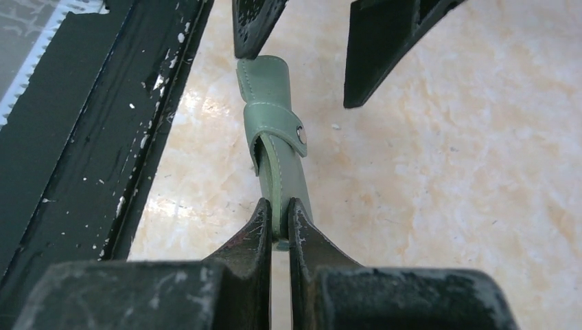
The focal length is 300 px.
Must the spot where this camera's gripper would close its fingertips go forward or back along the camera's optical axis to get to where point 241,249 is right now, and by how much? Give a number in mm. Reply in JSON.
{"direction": "back", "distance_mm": 62}

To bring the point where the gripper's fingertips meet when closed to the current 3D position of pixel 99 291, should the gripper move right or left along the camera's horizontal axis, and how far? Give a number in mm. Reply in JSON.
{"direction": "left", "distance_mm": 17}

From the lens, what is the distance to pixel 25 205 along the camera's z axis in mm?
242

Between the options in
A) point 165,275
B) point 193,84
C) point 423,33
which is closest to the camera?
point 165,275

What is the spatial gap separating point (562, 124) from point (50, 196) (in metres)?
0.589

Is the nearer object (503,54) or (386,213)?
(386,213)

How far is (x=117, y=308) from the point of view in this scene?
31mm

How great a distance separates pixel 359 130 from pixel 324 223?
0.112 metres

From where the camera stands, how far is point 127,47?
0.304 meters

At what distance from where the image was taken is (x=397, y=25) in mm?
179

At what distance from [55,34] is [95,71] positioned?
0.056m

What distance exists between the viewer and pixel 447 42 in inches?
15.61

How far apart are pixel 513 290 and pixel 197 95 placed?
38.7cm

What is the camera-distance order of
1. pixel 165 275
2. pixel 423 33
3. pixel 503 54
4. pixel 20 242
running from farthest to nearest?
pixel 503 54 → pixel 20 242 → pixel 423 33 → pixel 165 275

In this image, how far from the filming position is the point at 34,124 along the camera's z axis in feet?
0.857

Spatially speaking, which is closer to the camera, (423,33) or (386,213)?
(423,33)

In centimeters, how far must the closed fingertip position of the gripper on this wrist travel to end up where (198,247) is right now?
14.7

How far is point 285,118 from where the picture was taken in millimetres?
147

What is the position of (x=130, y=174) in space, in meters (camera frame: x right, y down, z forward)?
(-0.147, 0.007, 0.270)

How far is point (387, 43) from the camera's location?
18.3cm

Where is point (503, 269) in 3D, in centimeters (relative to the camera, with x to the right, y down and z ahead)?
(22.5, 10.9, 31.1)

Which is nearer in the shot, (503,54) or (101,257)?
(101,257)

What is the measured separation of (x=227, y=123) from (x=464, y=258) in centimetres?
28.2

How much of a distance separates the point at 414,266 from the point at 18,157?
1.232 feet

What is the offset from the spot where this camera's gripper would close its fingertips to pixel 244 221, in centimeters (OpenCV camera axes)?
(-3.9, 3.0, 12.8)

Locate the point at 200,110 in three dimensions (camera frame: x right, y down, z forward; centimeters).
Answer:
(-9.2, -5.8, 30.2)

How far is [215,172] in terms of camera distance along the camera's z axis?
286 mm
